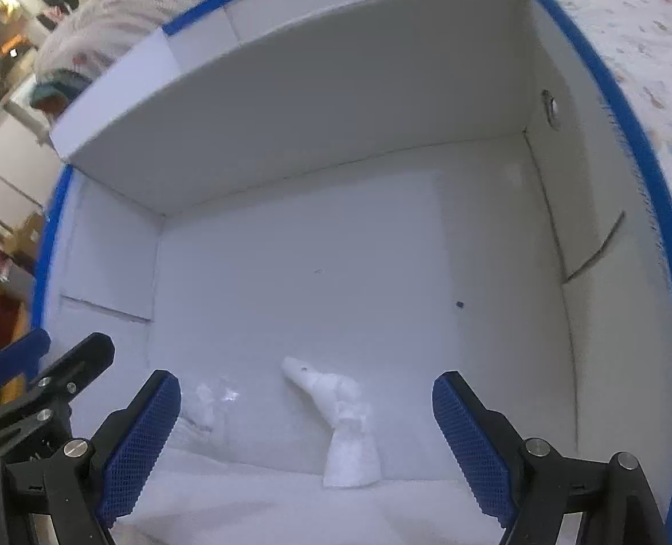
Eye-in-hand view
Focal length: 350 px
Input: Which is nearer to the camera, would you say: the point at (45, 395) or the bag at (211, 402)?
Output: point at (45, 395)
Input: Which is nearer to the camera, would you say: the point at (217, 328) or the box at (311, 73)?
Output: box at (311, 73)
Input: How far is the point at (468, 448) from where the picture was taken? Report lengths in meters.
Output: 0.083
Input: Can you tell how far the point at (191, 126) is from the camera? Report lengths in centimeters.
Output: 20.3
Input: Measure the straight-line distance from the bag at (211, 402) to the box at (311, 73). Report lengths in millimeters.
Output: 224
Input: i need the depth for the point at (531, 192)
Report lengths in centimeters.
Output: 19.4
